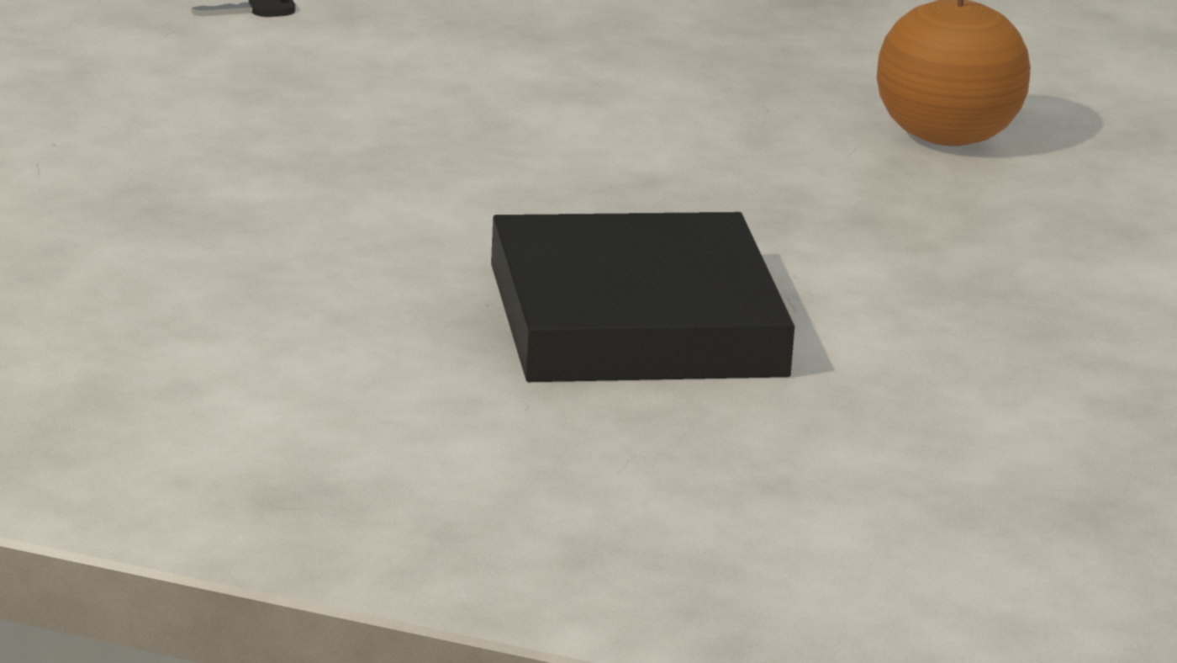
### How far back from the lens is point (x=50, y=452)? (in metres)
Estimated at 1.18 meters.

### Which one is more distant from the lens: the box at (x=640, y=297) or the key at (x=250, y=7)?
The key is the more distant one.

### Which is closer: point (x=1017, y=55), point (x=927, y=416)?
Should be point (x=927, y=416).

### How distant is point (x=329, y=269) from the key at (x=250, y=7)? (in metres)
The distance is about 0.28 meters.

